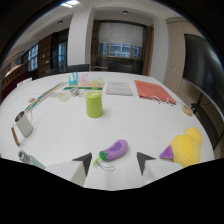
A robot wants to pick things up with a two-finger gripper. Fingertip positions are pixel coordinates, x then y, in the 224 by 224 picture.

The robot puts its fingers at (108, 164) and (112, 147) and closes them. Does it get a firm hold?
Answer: No

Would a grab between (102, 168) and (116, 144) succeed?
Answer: No

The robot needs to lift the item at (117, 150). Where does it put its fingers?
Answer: [[104, 148], [116, 163]]

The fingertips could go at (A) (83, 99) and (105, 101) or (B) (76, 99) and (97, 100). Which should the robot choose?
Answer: A

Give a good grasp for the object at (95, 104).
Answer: [[83, 102], [104, 100]]

